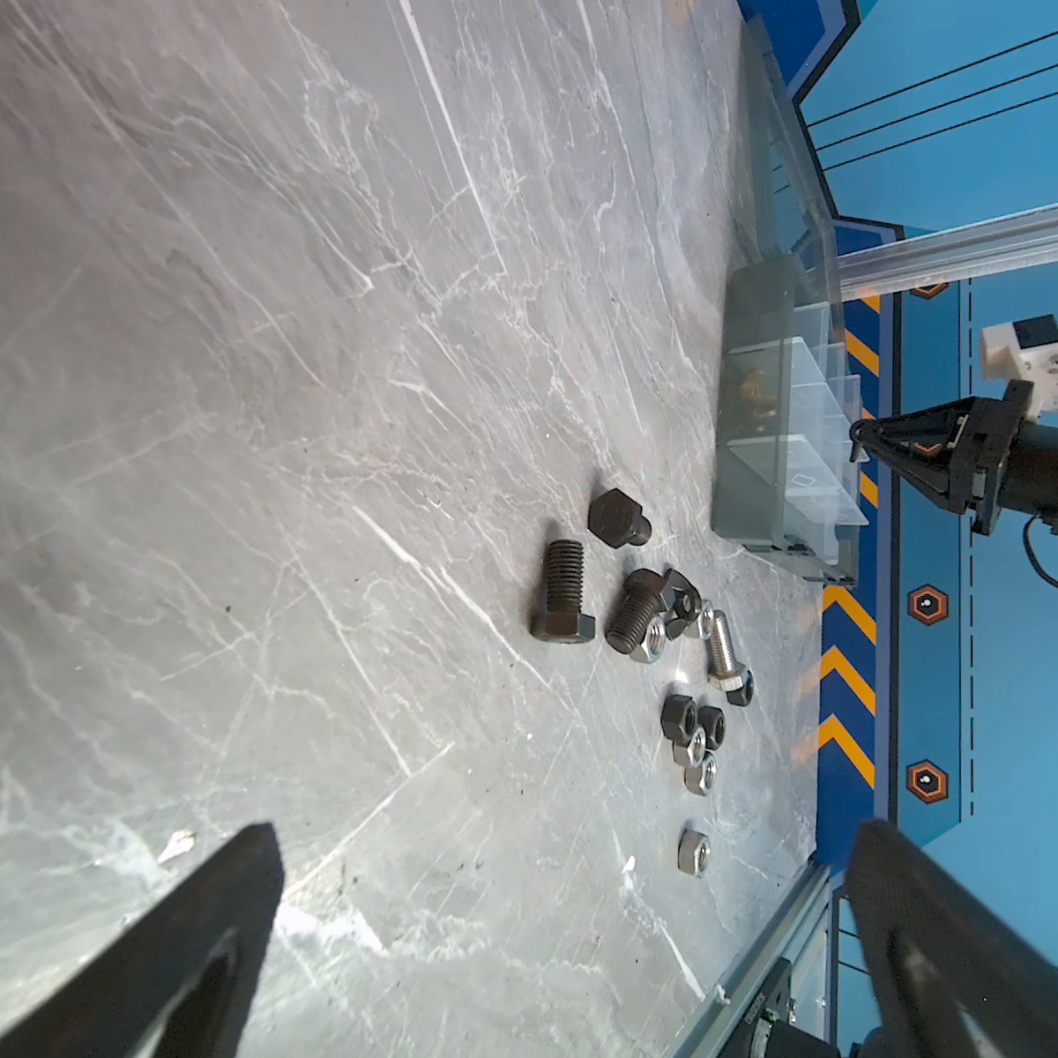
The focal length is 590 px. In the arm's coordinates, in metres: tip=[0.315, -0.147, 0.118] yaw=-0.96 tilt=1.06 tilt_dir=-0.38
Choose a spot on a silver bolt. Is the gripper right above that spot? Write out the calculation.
Silver bolt: pixel (724, 649)
Where the gripper would land: (238, 736)
Offset right in the image: about 0.317 m
Offset up in the image: about -0.024 m (measured in the arm's xy plane; from this camera angle, the point appears above the landing spot)
Image right, in the arm's axes = (cos(yaw), sin(yaw)) = (cos(-0.96), sin(-0.96)) = (0.574, -0.819)
Image up, in the arm's axes = (-sin(yaw), cos(yaw)) = (0.819, 0.574)
Move = offset right * image right + offset up * image up = 0.317 * (0.574, -0.819) + (-0.024) * (0.819, 0.574) = (0.162, -0.273) m
New position = tip + move = (0.315, -0.147) + (0.162, -0.273) = (0.477, -0.420) m
Length of the move = sqrt(0.162^2 + (-0.273)^2) = 0.317 m
Lined up (within 0.02 m)? 0.317 >= 0.02, so no
